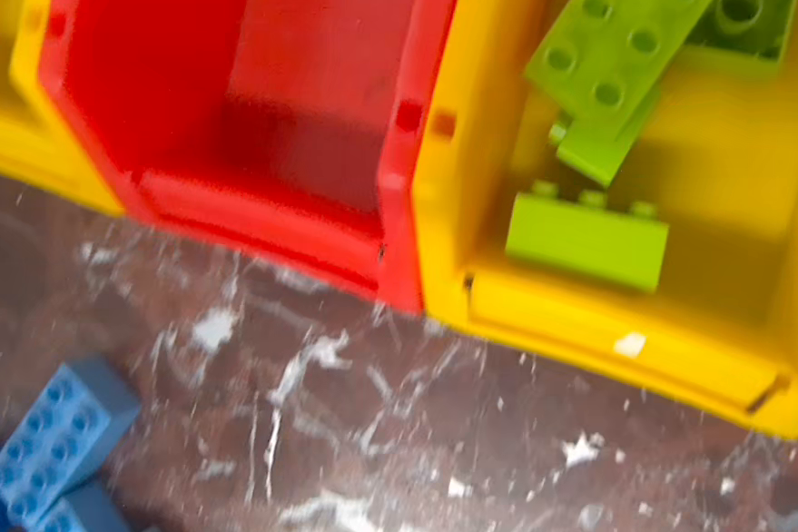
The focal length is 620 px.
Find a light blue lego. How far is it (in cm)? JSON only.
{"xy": [83, 412], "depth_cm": 25.2}
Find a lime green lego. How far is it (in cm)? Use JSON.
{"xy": [592, 241], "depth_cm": 18.9}
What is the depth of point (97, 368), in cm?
26.9
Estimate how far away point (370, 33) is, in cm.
23.9
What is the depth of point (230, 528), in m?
0.263
